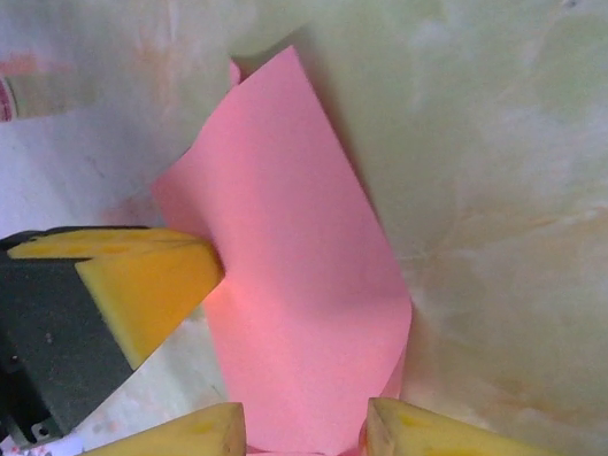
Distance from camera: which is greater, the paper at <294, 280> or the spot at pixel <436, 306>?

the paper at <294, 280>

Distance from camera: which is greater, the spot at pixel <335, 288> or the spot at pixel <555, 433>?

the spot at pixel <335, 288>

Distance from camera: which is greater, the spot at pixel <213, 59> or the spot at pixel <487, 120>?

the spot at pixel <213, 59>

